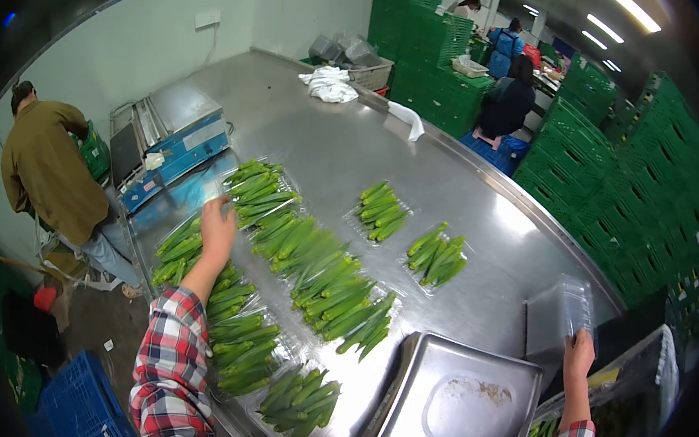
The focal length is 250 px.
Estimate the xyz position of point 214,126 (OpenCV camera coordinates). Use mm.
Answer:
(-412, -285, 656)

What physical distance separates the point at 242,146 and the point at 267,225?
42.0cm

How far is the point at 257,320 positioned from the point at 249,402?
0.175 m

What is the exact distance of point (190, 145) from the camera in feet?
2.045

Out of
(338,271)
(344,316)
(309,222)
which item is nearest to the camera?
(344,316)

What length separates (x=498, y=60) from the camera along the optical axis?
183.3cm

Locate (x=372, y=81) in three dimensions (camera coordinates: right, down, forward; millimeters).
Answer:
(211, -1182, 1943)

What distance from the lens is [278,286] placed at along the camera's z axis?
1.677ft

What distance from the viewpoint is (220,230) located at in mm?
384

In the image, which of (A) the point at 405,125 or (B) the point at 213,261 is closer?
(B) the point at 213,261

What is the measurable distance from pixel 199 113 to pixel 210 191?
0.808 feet

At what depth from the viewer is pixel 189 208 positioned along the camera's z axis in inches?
25.26

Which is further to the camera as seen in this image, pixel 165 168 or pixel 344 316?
pixel 165 168

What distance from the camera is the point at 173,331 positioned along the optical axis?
0.236 metres

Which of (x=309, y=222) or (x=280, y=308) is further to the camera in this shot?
(x=309, y=222)

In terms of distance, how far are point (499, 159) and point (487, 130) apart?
0.297m

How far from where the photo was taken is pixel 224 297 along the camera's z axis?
458 millimetres

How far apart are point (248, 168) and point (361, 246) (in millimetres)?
386

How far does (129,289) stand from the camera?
1.017 m

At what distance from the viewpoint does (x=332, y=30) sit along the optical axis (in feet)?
5.264

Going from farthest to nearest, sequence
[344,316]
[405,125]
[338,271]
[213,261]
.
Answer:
[405,125] → [338,271] → [344,316] → [213,261]

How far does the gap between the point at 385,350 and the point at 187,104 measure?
90.3 centimetres

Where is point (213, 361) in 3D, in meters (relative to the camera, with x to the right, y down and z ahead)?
(-0.245, 0.261, 0.354)
